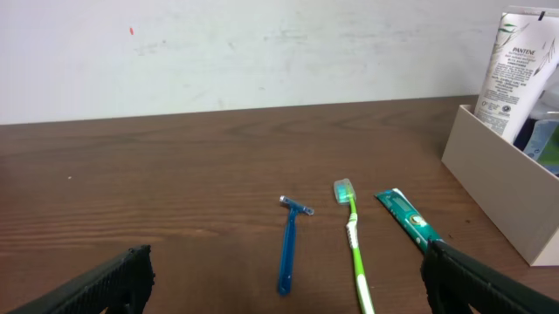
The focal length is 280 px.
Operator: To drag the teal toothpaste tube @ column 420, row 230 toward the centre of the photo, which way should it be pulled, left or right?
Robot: left
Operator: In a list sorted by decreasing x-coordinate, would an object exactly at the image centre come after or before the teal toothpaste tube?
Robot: after
